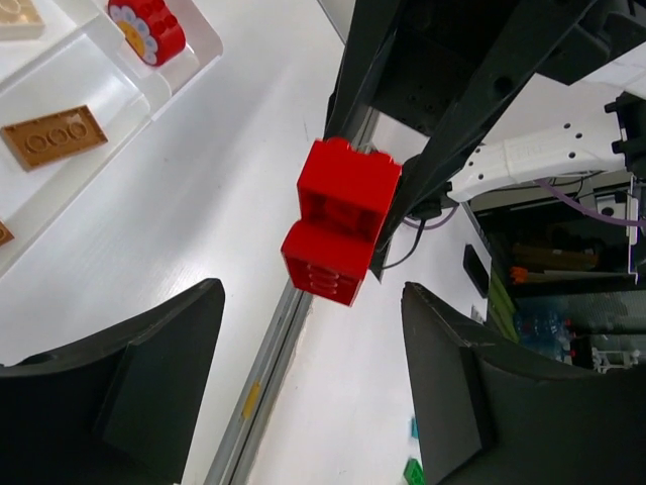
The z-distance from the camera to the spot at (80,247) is 0.310 meters.
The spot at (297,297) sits 0.496 meters from the camera.
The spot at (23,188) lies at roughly 0.284 meters from the camera.
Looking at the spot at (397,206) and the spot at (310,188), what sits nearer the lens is the spot at (310,188).
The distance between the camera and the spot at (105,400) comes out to 0.071 meters.
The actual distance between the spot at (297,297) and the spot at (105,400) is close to 0.427 meters.
